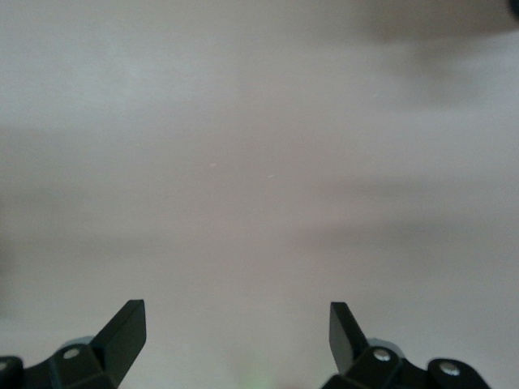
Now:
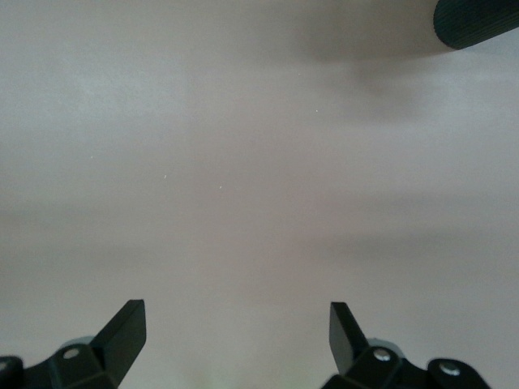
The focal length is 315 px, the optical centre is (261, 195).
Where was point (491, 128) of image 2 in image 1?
out of view
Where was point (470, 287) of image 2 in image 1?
out of view
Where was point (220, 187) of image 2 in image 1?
[270, 176]
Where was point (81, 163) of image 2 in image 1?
[126, 150]
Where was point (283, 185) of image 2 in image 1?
[336, 173]
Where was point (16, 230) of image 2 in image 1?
[60, 220]
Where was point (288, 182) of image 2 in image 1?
[341, 171]
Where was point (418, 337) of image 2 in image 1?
[468, 330]
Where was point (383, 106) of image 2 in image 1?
[446, 90]
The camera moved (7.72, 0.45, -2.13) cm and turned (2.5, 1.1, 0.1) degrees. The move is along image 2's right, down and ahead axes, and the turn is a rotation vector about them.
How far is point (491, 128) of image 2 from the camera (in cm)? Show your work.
Same point in image 1: out of view, so can't triangulate
Depth by eye ≈ 53.7 cm
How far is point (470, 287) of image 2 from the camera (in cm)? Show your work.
Same point in image 1: out of view, so can't triangulate
Depth by eye ≈ 59.6 cm
